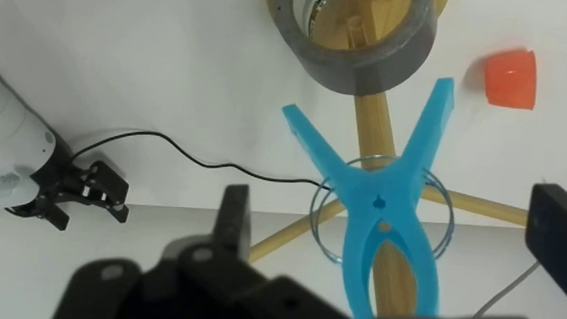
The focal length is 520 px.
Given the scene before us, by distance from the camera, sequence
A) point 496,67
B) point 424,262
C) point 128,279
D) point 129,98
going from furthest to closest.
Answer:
1. point 129,98
2. point 496,67
3. point 424,262
4. point 128,279

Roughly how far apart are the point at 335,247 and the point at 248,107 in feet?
0.93

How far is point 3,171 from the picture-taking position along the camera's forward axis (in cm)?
56.3

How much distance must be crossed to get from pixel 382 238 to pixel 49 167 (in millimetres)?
495

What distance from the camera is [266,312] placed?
0.297 feet

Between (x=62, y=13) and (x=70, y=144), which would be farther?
(x=70, y=144)

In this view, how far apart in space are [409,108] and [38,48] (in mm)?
403

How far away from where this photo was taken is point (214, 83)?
0.56 metres

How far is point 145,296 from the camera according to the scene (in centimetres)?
11.1

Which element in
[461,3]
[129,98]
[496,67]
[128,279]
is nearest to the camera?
[128,279]

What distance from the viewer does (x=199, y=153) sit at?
657mm

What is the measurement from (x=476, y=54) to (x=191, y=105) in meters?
0.31

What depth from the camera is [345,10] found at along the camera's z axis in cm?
42.9

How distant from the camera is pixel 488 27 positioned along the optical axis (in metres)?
0.49

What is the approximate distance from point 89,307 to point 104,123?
1.801 feet

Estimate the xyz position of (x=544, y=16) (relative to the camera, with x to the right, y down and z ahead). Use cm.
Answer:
(24.8, -13.6, 48.4)

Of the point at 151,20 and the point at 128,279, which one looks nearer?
the point at 128,279

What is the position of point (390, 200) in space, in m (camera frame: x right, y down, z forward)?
(0.043, 0.016, 0.209)

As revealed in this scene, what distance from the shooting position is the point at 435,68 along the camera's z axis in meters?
0.54

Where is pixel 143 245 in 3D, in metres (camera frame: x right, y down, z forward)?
(-0.199, 0.122, 0.741)

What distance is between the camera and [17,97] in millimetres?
581

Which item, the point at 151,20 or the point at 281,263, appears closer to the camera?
the point at 151,20

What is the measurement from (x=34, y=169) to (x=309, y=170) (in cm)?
32.8
